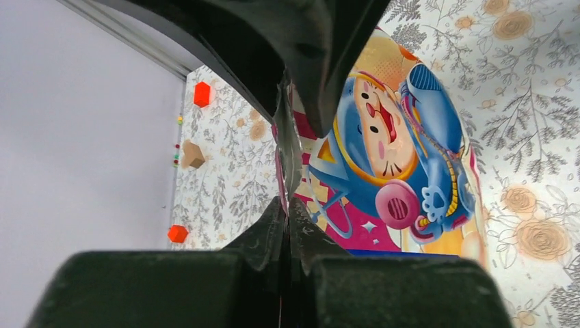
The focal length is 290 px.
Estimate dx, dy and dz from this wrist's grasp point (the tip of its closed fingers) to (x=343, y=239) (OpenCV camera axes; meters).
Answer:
(0.031, 0.021, 0.011)

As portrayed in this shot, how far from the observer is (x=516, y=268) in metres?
0.294

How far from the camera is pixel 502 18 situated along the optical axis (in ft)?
1.216

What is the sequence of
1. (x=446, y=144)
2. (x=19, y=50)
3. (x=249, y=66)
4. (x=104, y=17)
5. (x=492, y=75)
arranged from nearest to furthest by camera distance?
(x=249, y=66)
(x=446, y=144)
(x=492, y=75)
(x=19, y=50)
(x=104, y=17)

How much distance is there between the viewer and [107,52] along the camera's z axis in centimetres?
62.1

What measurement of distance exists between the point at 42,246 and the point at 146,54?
0.468 meters

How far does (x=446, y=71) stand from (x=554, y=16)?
4.73 inches

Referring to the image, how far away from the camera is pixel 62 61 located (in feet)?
1.773

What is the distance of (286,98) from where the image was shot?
5.32 inches

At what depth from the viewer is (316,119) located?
0.122 metres

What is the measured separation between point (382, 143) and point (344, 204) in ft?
0.166

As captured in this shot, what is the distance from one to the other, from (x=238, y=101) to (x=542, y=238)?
0.529m

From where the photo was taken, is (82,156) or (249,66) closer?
(249,66)

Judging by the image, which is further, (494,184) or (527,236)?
(494,184)

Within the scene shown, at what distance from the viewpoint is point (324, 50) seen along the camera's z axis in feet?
0.251

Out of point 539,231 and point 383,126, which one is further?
point 539,231

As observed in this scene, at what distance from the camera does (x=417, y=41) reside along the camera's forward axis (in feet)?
1.403

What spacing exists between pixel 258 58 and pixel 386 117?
0.109m

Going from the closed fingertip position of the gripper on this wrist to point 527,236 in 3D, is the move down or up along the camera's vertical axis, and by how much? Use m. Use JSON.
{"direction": "down", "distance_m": 0.052}

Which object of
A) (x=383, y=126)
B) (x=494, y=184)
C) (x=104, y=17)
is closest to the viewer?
(x=383, y=126)

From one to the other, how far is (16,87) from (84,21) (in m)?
0.211

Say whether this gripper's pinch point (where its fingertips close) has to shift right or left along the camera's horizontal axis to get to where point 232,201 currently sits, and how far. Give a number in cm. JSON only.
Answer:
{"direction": "left", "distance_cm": 10.5}

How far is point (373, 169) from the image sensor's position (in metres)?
0.181

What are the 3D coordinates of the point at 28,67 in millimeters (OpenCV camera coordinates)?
(-445, -168, 493)

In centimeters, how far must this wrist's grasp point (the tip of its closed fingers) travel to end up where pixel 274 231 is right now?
5.3

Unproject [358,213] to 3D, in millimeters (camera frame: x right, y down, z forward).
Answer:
(38, 27, 170)

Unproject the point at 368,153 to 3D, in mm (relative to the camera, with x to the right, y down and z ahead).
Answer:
(48, -8, 181)
